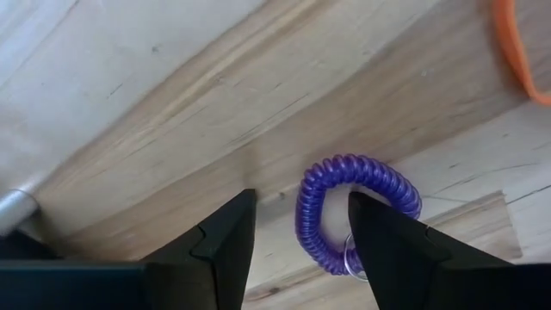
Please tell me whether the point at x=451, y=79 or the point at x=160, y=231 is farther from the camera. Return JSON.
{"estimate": "point at x=160, y=231"}
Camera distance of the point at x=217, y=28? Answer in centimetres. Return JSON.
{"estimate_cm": 6.5}
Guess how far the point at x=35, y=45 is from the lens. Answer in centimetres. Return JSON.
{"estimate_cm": 7.0}
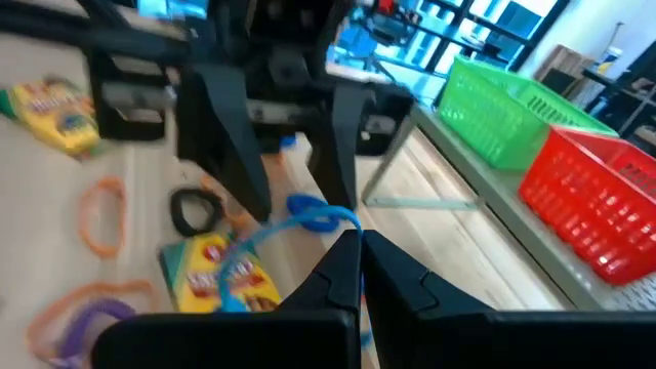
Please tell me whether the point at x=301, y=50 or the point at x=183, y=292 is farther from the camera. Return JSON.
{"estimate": "point at x=183, y=292"}
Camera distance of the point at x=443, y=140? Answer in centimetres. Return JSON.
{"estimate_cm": 31.1}
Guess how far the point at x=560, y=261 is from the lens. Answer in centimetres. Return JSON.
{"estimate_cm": 21.6}
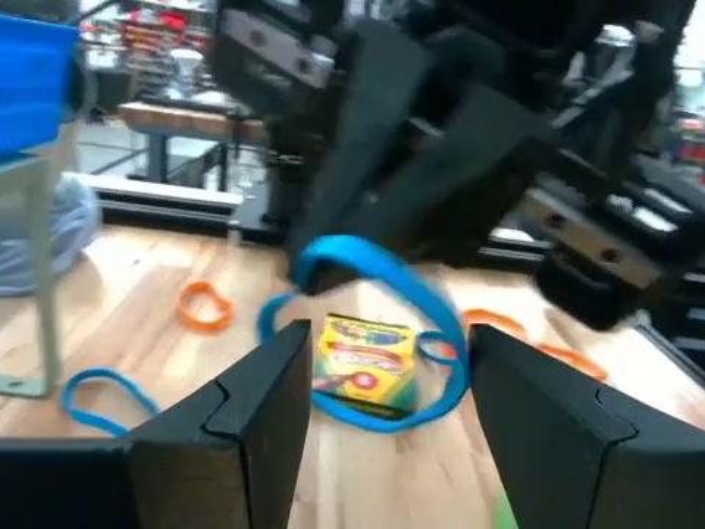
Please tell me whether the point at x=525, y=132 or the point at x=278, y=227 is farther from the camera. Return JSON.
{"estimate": "point at x=278, y=227"}
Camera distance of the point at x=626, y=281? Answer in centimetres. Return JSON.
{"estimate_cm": 15.9}
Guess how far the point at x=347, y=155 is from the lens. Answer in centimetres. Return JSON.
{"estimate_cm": 12.4}
